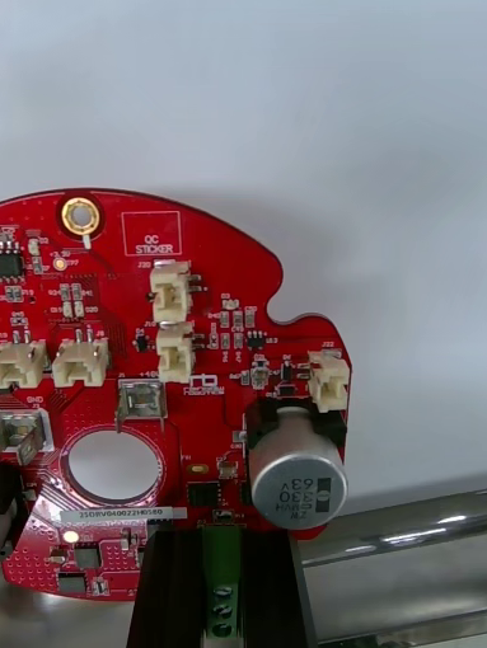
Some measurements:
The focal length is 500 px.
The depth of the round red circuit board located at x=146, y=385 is 0.096 m.
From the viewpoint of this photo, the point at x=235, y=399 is 0.099 m away.
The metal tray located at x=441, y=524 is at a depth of 0.168 m.
